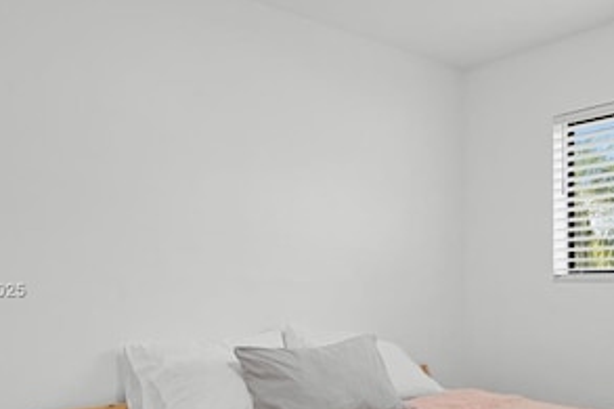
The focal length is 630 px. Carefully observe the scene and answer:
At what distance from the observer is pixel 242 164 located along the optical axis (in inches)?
127

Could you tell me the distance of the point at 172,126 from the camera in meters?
3.06

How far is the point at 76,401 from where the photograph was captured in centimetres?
269

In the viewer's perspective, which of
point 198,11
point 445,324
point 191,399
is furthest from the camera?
point 445,324

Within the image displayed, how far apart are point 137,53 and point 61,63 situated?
315mm

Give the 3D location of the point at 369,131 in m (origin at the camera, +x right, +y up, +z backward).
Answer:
(0.38, 0.41, -3.70)

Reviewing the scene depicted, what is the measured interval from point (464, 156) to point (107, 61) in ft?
7.17

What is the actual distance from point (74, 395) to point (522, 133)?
8.97ft

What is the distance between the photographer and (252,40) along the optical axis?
11.0ft

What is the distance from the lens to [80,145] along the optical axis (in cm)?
284

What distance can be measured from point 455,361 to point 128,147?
229 centimetres

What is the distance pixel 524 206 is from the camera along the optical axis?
143 inches

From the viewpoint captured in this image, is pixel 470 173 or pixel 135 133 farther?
pixel 470 173

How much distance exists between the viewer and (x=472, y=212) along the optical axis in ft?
13.1

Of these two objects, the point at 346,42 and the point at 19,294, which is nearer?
the point at 19,294

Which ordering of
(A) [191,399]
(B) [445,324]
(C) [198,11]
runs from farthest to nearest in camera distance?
(B) [445,324] > (C) [198,11] > (A) [191,399]

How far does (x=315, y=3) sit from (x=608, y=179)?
5.91 feet

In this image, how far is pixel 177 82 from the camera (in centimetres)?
310

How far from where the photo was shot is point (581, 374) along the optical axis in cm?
315

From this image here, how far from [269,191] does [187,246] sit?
515 mm

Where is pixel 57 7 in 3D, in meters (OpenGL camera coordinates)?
(-0.95, 0.76, -2.87)

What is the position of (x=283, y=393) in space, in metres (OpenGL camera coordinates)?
(-0.09, -0.77, -2.54)
